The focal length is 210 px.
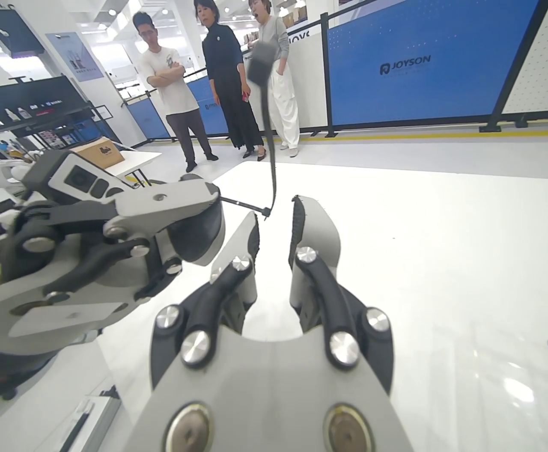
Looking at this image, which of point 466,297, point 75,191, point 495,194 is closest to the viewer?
point 75,191

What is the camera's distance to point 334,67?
203.4 cm

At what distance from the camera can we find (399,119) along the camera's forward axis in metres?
2.023

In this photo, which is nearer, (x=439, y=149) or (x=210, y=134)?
(x=439, y=149)

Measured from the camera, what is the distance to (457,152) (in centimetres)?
155.7

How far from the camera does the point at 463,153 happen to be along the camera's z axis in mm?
1524

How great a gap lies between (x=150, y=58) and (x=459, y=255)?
250.2cm

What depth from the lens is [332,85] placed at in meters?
2.148

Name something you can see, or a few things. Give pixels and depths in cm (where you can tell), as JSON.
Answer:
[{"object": "cardboard box", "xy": [100, 154], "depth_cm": 129.9}, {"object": "black zip tie", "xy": [268, 141]}]

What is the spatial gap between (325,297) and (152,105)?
184.28 inches

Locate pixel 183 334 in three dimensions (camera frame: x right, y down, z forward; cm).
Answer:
(-3.1, 3.9, 6.3)

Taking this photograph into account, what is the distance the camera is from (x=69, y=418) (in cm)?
76.6

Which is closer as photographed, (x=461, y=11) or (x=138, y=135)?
(x=461, y=11)

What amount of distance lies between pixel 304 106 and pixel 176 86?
1.473 meters

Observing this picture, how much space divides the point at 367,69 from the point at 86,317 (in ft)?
8.291

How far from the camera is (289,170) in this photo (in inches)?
22.43

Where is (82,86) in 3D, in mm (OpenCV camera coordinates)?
(-3420, -2254, 3286)

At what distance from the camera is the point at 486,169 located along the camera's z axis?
1.331m
